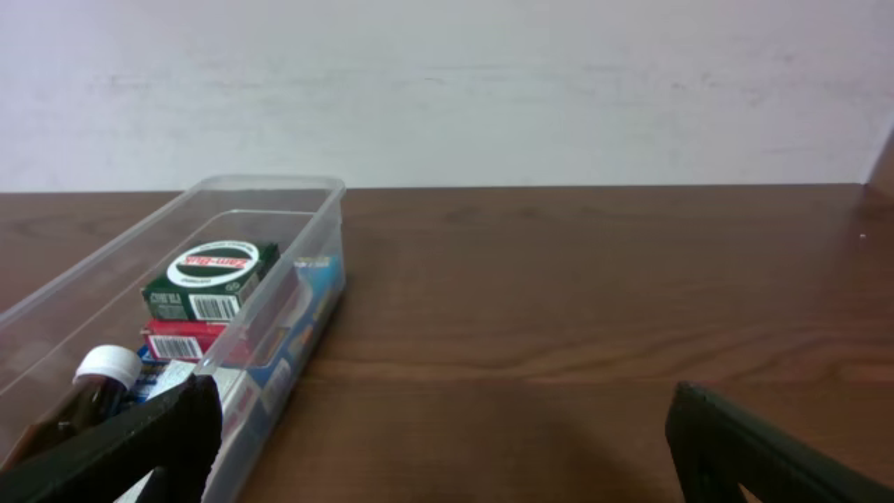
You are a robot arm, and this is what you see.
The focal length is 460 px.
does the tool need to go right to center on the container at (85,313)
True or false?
False.
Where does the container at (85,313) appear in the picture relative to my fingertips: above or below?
Above.
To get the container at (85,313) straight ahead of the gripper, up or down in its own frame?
Down.
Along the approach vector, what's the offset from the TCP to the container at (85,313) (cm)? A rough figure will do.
16 cm.
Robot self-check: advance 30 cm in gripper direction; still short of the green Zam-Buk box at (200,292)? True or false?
False.
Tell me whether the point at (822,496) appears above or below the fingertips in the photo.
Below.
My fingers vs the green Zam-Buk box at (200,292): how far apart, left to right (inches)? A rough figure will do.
Left by 6 in.
